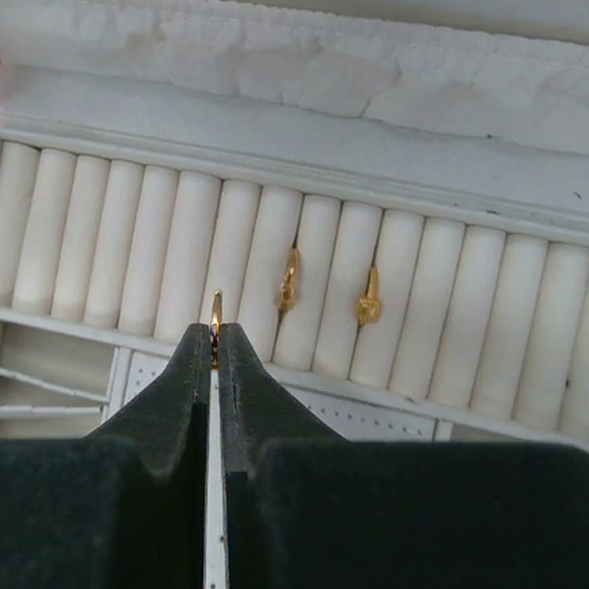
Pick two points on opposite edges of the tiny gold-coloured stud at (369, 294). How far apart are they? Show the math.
Actual span ≈ 1.7 cm
Edge pixels: (369, 270), (369, 322)
Apparent span = 322 - 270 = 52 px
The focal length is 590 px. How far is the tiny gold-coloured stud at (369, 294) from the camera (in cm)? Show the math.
Distance from the camera = focal length · actual span / apparent span = 590 · 1.7 / 52 = 19.3 cm
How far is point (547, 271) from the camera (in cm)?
18.6
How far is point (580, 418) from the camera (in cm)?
18.2
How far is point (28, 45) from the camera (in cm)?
17.6
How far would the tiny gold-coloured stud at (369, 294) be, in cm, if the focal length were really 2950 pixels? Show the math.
Distance from the camera = focal length · actual span / apparent span = 2950 · 1.7 / 52 = 96.4 cm
